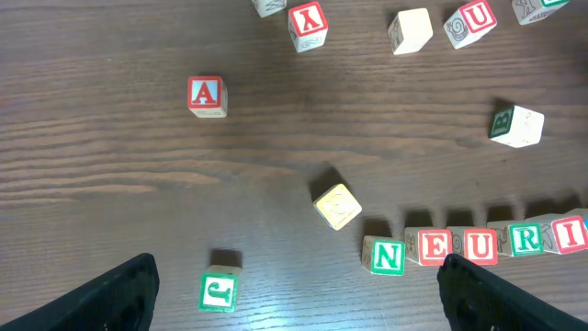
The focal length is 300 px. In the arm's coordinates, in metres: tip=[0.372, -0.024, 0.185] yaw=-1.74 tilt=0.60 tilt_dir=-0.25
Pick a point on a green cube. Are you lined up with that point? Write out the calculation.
Green cube: pixel (219, 286)
Where the gripper would land if lowered vertically: (282, 230)
Gap right in the image ≈ -0.053 m
Gap up in the image ≈ -0.045 m
Image right, in the arm's axes = (cos(yaw), sin(yaw)) = (cos(-1.74), sin(-1.74)) = (-0.168, -0.986)
Image up, in the arm's axes = (-sin(yaw), cos(yaw)) = (0.986, -0.168)
Move = gap right * image right + gap up * image up = -0.053 * (-0.168, -0.986) + (-0.045) * (0.986, -0.168) = (-0.035, 0.060) m
Goal = tip + move = (0.372, -0.024) + (-0.035, 0.060) = (0.337, 0.036) m
Distance to move = sqrt((-0.035)^2 + 0.060^2) = 0.069 m
Lined up (within 0.02 m)? 0.069 >= 0.02, so no
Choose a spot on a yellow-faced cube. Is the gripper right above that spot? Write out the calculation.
Yellow-faced cube: pixel (337, 206)
Where the gripper would land if lowered vertically: (282, 230)
Gap right in the image ≈ 0.047 m
Gap up in the image ≈ 0.023 m
Image right, in the arm's axes = (cos(yaw), sin(yaw)) = (cos(-1.74), sin(-1.74)) = (-0.168, -0.986)
Image up, in the arm's axes = (-sin(yaw), cos(yaw)) = (0.986, -0.168)
Move = gap right * image right + gap up * image up = 0.047 * (-0.168, -0.986) + 0.023 * (0.986, -0.168) = (0.015, -0.050) m
Goal = tip + move = (0.372, -0.024) + (0.015, -0.050) = (0.387, -0.074) m
Distance to move = sqrt(0.015^2 + (-0.050)^2) = 0.052 m
Lined up (within 0.02 m)? 0.052 >= 0.02, so no
